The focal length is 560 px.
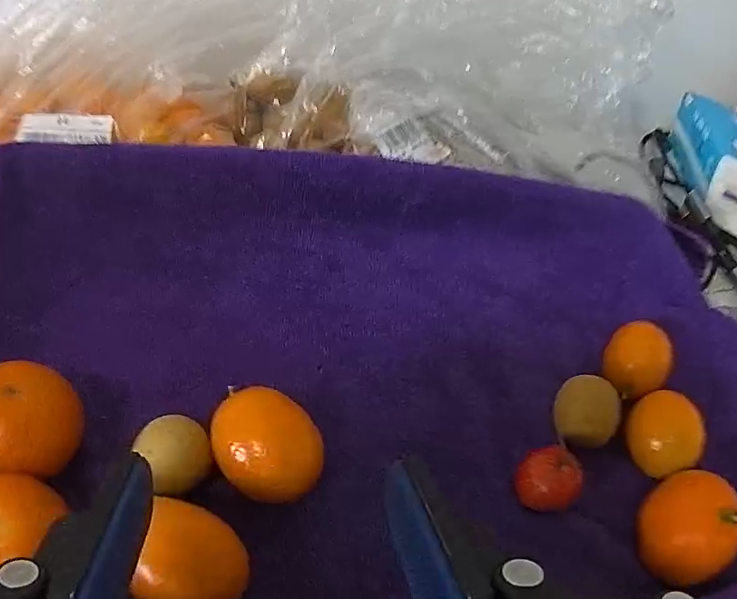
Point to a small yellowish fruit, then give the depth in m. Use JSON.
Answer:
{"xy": [172, 452], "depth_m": 0.148}

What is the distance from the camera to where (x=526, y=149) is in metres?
0.306

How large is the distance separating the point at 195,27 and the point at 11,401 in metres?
0.227

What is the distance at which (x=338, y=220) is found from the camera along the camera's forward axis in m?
0.251

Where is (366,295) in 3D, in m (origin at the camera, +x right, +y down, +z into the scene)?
(-0.001, -0.002, 0.234)

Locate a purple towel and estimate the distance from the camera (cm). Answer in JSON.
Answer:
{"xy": [324, 274], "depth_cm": 23.7}

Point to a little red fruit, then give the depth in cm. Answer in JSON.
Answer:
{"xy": [550, 478], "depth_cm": 17.3}

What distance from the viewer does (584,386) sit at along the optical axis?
0.647 feet

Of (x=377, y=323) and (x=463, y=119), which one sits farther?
(x=463, y=119)

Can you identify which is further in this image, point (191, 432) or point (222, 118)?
point (222, 118)

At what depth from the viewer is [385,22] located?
29.0 cm

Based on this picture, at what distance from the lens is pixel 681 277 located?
0.803 ft

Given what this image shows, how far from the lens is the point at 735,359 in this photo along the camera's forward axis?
209 millimetres

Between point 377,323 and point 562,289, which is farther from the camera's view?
point 562,289

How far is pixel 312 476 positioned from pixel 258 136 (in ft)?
0.603

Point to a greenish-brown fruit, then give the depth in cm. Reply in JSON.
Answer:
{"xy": [587, 411], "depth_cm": 19.2}

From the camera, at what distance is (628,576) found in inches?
6.52

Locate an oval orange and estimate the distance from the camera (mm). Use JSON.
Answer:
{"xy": [188, 560], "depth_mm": 125}

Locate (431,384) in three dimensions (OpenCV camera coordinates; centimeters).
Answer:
(2.4, 3.1, 20.8)

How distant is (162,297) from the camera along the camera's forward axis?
0.693ft

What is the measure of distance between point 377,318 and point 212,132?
128 millimetres

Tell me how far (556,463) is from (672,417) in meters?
0.055
